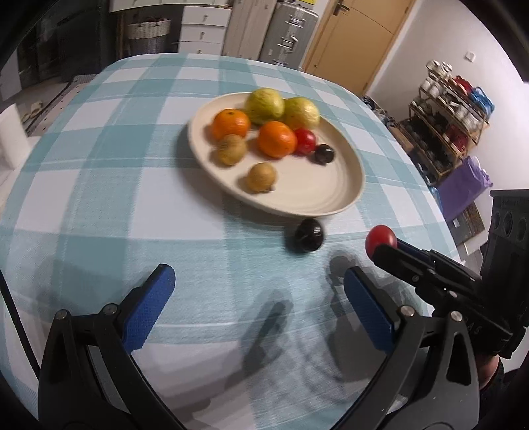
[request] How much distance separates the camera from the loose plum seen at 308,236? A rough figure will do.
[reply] 15 centimeters
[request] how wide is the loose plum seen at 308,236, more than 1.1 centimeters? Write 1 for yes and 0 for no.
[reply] 1
